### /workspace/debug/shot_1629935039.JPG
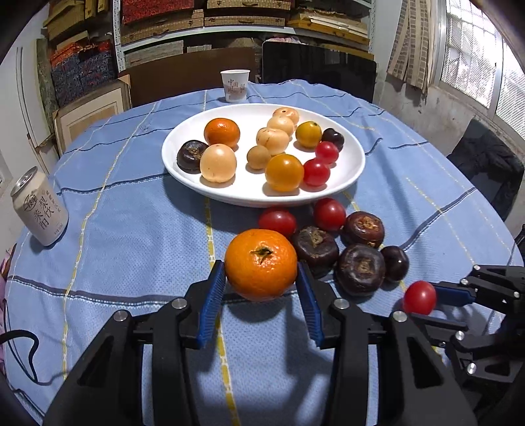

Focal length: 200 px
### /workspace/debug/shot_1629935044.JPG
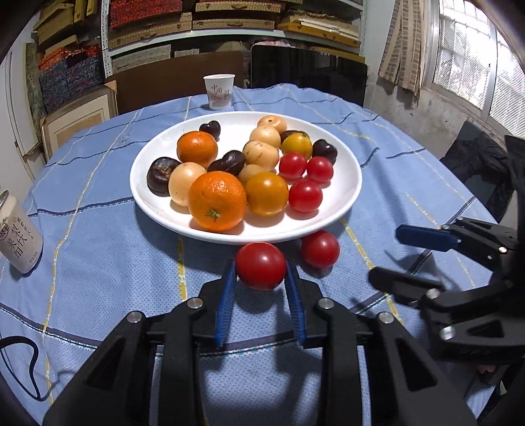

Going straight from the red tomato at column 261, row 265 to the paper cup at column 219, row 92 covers 42 cm.
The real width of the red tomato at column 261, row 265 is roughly 3 cm.
